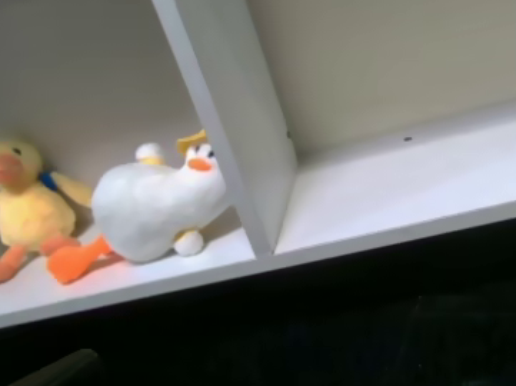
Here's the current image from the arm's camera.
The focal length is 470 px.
In gripper-forward terms, how far away is the yellow duck plush seen at (x=32, y=209) from the tips?
a. 46 centimetres b. 30 centimetres

b

is the yellow duck plush seen at (x=32, y=209) left of the jaws
a. No b. Yes

b

